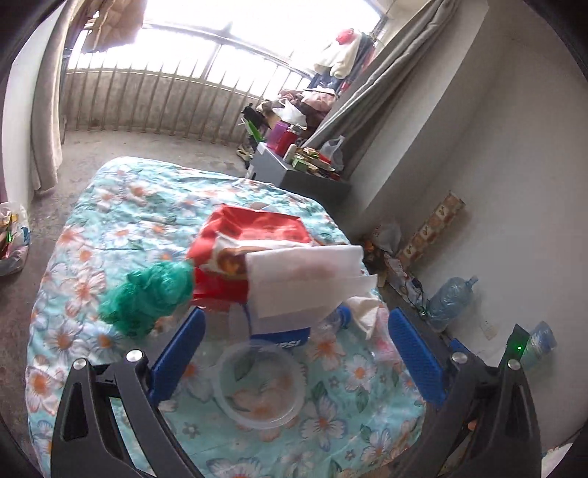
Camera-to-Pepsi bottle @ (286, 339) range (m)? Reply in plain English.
Approximately 0.235m.
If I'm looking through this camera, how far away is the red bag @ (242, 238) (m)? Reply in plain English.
About 0.242m from the camera.
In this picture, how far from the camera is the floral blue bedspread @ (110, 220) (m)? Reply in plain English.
0.273m or so.
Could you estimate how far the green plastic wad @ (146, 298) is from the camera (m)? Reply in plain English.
Roughly 0.175m from the viewpoint.
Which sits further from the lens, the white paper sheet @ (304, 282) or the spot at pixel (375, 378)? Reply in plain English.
It's the spot at pixel (375, 378).
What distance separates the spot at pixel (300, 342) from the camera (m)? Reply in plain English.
The camera is 0.252m from the spot at pixel (300, 342).
